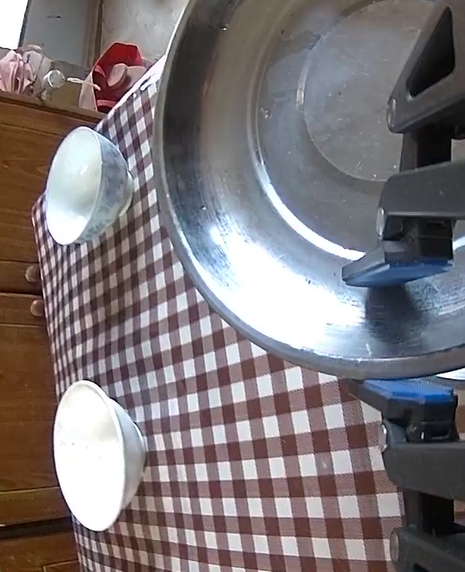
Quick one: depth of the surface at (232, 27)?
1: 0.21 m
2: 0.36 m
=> 1
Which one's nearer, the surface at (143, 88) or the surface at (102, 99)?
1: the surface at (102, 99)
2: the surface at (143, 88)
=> 2
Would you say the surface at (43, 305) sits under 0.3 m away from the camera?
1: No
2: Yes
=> 1
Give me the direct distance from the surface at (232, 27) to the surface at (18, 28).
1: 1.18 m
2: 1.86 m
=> 2
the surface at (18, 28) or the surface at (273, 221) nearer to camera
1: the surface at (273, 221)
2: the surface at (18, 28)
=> 1
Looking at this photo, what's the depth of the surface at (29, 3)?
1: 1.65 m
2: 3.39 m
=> 1
